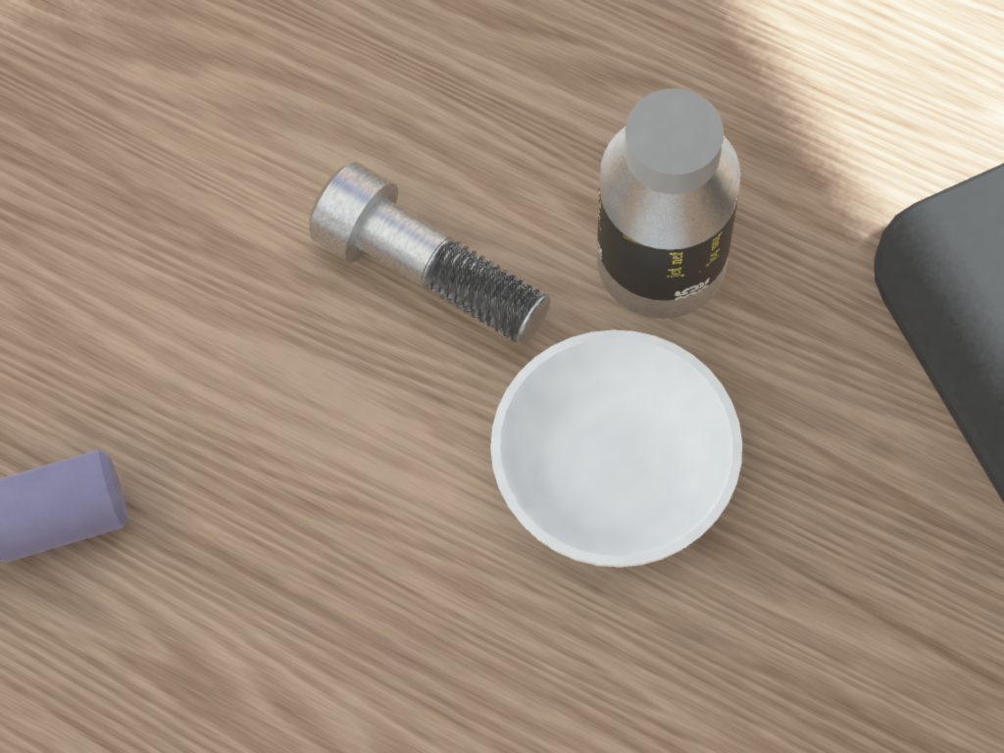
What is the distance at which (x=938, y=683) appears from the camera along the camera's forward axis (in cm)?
70.4

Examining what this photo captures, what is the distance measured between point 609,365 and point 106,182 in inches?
7.52

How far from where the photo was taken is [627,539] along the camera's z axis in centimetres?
71.9

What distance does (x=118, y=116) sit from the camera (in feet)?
2.592

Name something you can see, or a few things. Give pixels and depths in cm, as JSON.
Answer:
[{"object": "bottle", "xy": [667, 206], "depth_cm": 68.9}, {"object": "bowl", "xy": [616, 448], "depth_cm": 73.3}]

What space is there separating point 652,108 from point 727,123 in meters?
0.106

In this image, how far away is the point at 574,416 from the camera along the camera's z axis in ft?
2.420

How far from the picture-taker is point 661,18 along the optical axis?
0.800 m

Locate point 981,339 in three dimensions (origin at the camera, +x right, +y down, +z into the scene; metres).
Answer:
(0.160, -0.012, 0.738)

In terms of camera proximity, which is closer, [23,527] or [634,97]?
[23,527]

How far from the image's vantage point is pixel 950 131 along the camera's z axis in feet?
2.558

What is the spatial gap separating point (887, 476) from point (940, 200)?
3.91 inches

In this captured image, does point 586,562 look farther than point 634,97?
No

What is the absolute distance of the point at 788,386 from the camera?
2.442 feet

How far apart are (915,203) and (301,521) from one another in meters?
0.235

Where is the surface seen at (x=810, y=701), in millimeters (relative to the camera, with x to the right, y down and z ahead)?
(98, 103, 703)

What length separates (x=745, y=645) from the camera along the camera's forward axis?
71.1 cm
